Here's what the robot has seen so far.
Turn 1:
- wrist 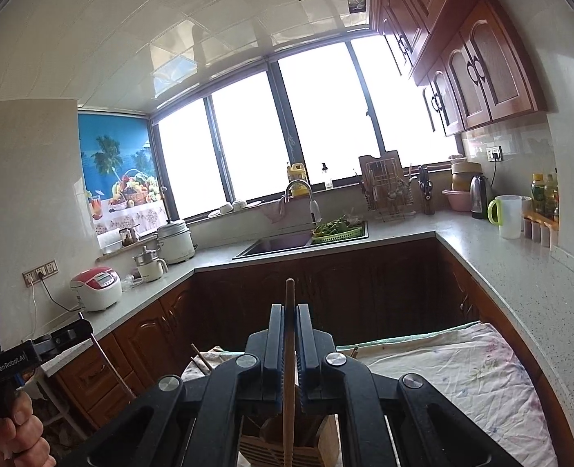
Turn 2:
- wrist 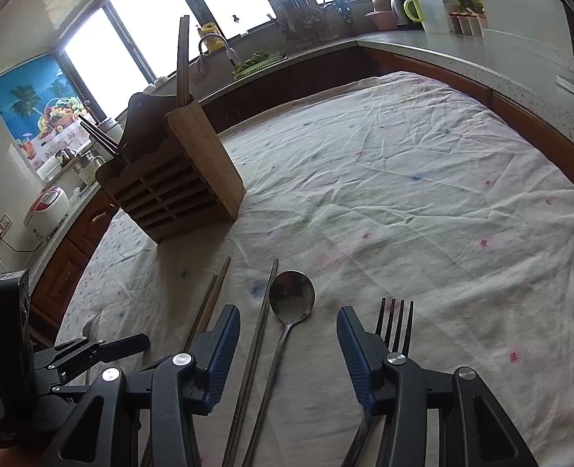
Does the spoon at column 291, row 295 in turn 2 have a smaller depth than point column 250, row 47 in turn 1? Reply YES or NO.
YES
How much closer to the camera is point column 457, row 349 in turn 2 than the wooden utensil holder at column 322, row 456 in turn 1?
0.11 m
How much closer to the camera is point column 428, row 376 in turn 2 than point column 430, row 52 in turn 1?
0.78 m
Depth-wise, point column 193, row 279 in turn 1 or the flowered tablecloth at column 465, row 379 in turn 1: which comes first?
the flowered tablecloth at column 465, row 379 in turn 1
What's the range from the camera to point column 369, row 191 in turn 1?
~1.50 m
